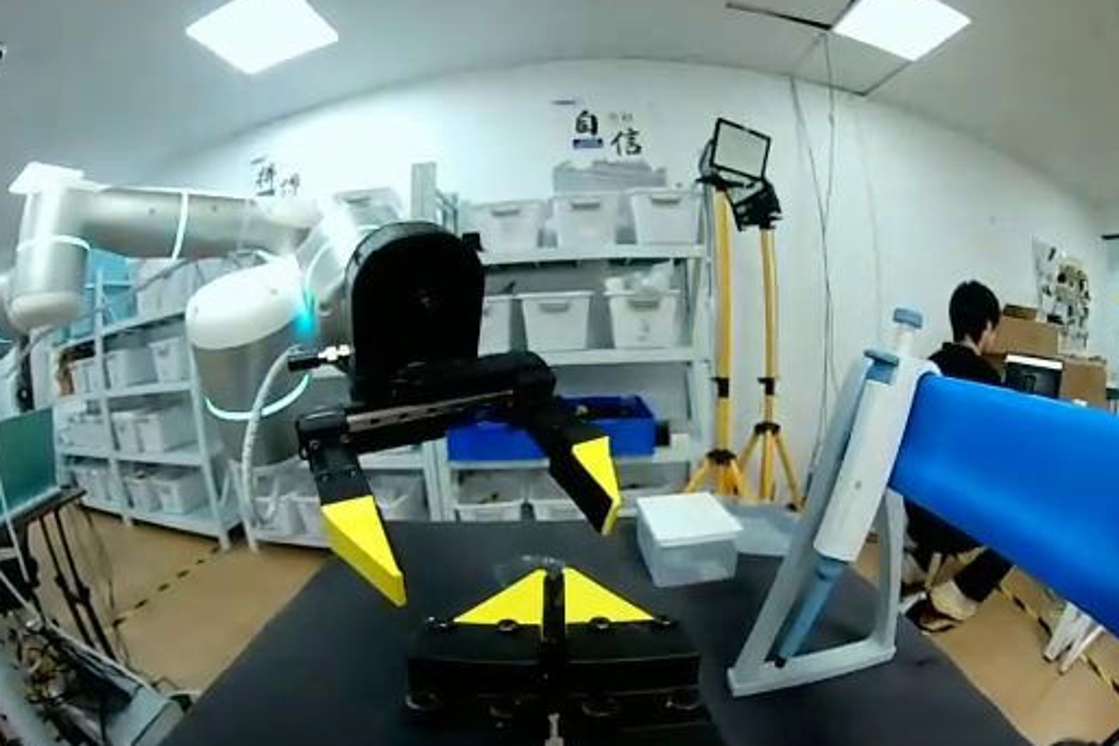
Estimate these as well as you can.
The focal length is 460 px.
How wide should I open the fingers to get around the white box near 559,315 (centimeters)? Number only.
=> 25.1
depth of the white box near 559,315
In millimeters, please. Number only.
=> 1796
